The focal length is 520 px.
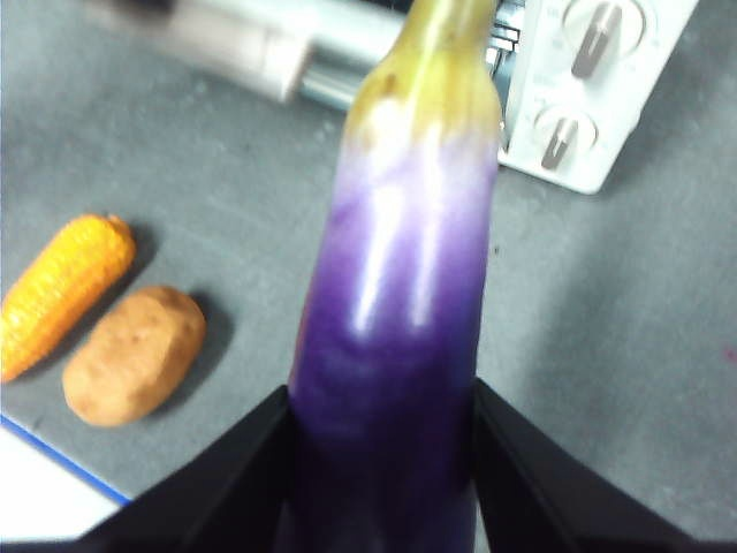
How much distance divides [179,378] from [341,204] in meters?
0.272

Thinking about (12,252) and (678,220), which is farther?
(12,252)

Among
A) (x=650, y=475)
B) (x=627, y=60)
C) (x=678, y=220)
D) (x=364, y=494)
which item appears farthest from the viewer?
(x=678, y=220)

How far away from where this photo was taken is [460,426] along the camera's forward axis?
10.1cm

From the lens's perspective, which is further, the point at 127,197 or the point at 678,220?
the point at 127,197

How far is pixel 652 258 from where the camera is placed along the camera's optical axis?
0.353 metres

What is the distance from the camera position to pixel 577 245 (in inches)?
14.24

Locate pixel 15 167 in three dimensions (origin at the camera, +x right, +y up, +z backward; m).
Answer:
(-0.303, 0.090, -0.435)

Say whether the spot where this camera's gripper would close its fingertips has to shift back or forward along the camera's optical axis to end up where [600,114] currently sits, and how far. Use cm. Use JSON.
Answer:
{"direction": "forward", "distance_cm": 16.1}

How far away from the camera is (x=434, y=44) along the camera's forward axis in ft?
0.316

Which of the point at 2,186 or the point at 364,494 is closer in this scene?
the point at 364,494

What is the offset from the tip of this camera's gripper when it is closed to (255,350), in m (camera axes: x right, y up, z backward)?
(-0.085, -0.022, -0.231)

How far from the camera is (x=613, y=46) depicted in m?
0.243

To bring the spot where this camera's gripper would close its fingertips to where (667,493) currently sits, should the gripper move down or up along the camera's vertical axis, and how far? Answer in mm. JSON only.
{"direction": "down", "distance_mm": 95}

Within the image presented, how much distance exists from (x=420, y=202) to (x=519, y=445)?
45 millimetres

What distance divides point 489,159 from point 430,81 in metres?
0.018

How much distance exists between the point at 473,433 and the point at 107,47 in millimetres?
522

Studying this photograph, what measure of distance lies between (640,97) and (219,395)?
303 mm

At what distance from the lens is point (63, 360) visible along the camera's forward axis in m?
0.368

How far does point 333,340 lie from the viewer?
9.2 centimetres

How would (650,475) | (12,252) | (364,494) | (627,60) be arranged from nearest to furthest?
1. (364,494)
2. (627,60)
3. (650,475)
4. (12,252)

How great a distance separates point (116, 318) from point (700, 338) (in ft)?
1.204

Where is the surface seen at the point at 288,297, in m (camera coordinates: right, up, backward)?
(-0.063, -0.016, -0.367)

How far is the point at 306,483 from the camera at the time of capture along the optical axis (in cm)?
9.3

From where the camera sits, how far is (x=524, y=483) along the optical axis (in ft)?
0.257

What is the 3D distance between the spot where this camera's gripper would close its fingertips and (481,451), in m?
0.032

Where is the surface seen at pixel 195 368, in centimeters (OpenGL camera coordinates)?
(-12.4, -6.3, -35.4)
